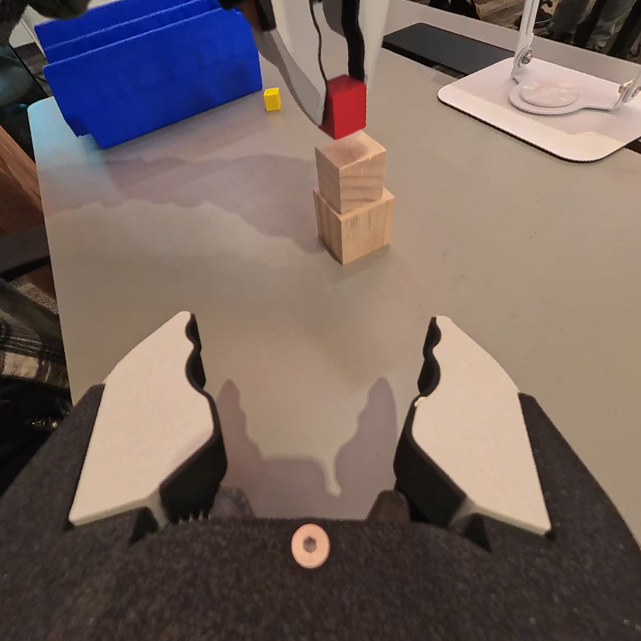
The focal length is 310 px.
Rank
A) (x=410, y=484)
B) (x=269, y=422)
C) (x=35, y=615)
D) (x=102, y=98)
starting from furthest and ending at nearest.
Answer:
1. (x=102, y=98)
2. (x=269, y=422)
3. (x=410, y=484)
4. (x=35, y=615)

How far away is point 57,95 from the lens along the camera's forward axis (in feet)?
1.262

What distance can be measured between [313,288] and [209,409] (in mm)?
208

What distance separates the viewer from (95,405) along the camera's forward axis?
2.98 inches

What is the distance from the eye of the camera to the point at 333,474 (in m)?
0.192

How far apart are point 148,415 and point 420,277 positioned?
244mm

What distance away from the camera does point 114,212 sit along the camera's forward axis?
36.9 cm

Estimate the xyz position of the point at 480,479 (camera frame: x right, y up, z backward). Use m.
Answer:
(0.033, -0.033, -0.063)

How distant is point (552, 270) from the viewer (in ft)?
0.865

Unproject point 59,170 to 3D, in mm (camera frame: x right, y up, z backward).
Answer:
(-373, 211, -438)

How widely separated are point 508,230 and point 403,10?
62.7cm

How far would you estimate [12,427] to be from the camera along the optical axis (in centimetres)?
23.9

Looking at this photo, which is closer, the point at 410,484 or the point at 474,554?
the point at 474,554

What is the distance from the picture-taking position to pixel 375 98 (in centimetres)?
45.7

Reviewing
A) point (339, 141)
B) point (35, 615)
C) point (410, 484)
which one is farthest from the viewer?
point (339, 141)

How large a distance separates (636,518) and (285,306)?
0.840 ft

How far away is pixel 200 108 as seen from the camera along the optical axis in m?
0.484

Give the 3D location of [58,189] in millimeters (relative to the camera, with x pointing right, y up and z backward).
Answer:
(-350, 173, -410)

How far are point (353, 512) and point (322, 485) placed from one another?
24mm

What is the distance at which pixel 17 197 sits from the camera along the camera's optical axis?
67.0 cm

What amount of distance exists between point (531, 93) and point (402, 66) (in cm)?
20.6

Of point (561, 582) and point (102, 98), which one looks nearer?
point (561, 582)
